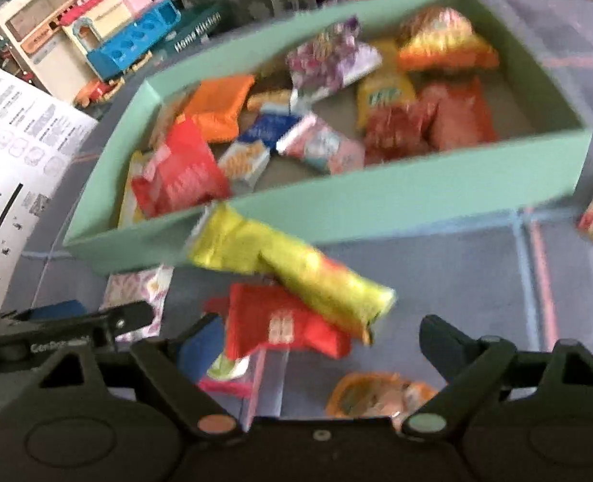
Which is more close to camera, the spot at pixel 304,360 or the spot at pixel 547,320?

the spot at pixel 547,320

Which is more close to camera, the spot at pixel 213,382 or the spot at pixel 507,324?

the spot at pixel 507,324

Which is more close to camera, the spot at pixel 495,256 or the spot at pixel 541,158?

the spot at pixel 541,158

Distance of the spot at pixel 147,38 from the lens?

approximately 79.0 centimeters

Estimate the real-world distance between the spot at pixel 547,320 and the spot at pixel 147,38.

approximately 101.8 centimeters

